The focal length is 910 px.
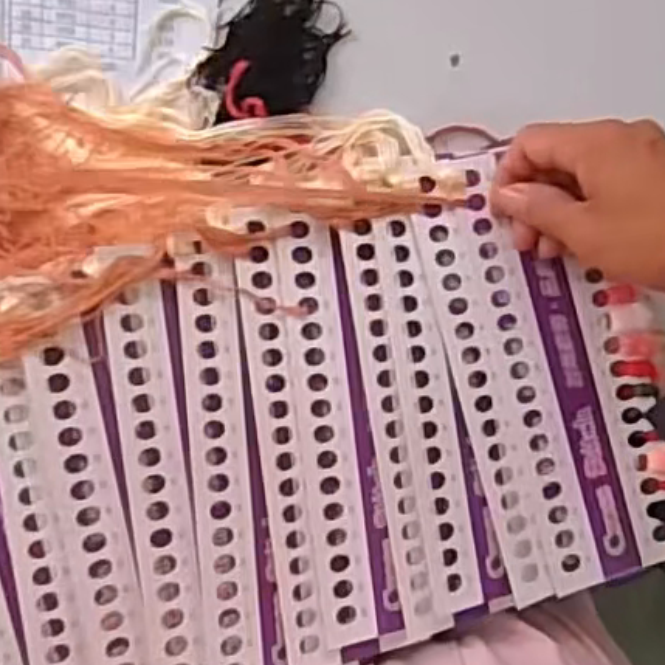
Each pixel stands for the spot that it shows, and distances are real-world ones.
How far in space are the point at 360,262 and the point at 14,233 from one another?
0.617 feet

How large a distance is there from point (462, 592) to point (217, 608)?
128 mm

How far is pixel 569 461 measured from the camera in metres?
0.494

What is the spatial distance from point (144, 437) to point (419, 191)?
0.629 feet

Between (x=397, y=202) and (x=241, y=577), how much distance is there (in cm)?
21.0

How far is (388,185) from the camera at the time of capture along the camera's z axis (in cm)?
48.5

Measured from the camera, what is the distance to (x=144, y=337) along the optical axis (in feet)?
1.513

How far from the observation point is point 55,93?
0.518m

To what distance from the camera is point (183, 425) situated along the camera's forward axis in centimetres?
46.0

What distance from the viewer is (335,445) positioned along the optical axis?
18.79 inches

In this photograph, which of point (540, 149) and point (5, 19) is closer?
point (540, 149)

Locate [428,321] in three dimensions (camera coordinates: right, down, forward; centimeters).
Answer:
(5.1, -0.6, 48.4)

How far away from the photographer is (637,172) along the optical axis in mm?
424

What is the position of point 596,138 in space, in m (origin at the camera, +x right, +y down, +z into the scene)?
(0.126, -0.093, 0.438)

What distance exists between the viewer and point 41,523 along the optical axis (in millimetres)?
460

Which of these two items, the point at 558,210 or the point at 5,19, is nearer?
the point at 558,210

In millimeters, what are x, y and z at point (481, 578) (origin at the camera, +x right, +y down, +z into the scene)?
(79, 131, 482)

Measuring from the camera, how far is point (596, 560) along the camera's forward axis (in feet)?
1.607

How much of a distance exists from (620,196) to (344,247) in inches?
5.50

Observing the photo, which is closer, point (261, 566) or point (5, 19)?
point (261, 566)

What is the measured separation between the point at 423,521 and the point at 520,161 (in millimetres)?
194
